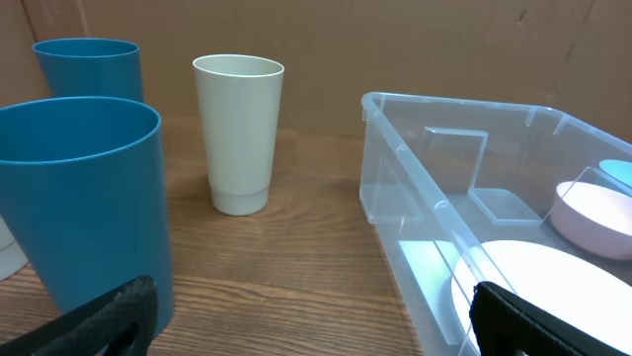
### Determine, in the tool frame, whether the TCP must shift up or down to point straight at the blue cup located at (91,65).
For pointing at the blue cup located at (91,65), the required vertical shift in gripper coordinates is up.

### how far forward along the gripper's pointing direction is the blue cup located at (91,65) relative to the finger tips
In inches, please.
That'd be 9.3 inches.

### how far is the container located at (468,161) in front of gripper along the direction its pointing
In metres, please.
Roughly 0.337 metres.

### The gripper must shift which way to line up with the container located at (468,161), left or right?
Right, that's it.

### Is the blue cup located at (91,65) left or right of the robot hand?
My answer: left.

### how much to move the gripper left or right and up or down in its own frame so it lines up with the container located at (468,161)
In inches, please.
Move 8.2 inches to the right and 4.0 inches down.

